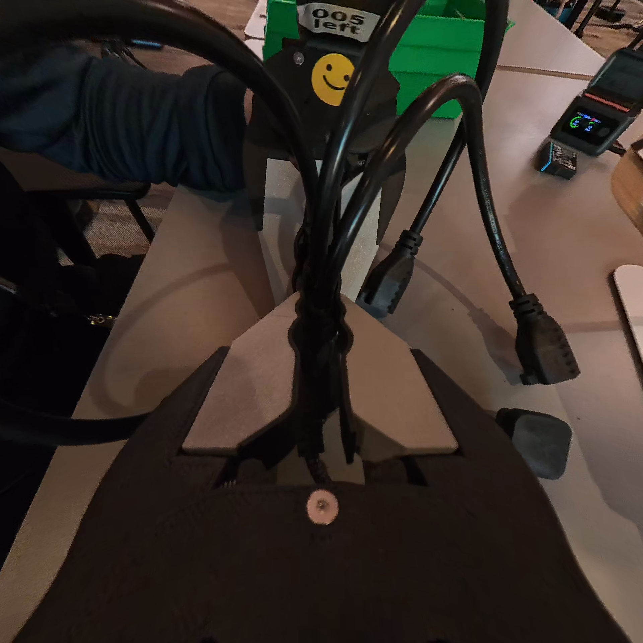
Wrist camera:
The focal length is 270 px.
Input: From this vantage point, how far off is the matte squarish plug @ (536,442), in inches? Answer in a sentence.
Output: Seen from the camera, the matte squarish plug @ (536,442) lies at a depth of 5.9 in.
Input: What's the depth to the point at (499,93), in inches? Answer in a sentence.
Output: The camera sees the point at (499,93) at a depth of 18.2 in.
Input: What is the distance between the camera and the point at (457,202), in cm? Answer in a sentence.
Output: The distance from the camera to the point at (457,202) is 30.8 cm.
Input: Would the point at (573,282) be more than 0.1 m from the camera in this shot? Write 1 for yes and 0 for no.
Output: 1
